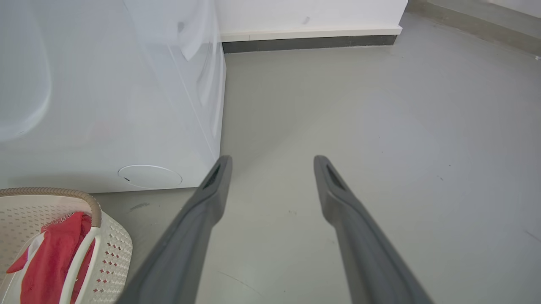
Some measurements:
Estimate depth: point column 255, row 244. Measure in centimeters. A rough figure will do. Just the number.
43
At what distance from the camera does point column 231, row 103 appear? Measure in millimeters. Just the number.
678
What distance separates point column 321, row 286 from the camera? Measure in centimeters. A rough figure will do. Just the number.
38
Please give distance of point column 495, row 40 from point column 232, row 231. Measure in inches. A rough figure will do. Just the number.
53
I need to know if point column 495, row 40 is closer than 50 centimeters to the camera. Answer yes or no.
No.
